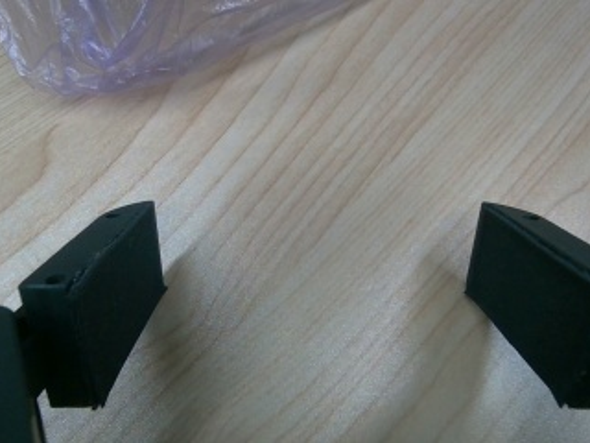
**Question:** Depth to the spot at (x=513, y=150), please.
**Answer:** Somewhere near 0.125 m.

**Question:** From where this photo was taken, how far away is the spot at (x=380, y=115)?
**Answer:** The depth is 0.129 m.

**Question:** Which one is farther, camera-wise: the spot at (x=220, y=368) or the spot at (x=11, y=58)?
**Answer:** The spot at (x=11, y=58) is deeper.

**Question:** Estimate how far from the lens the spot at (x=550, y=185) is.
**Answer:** The camera is 0.120 m from the spot at (x=550, y=185).

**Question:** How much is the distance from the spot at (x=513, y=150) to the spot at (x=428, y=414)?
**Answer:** Somewhere around 0.083 m.

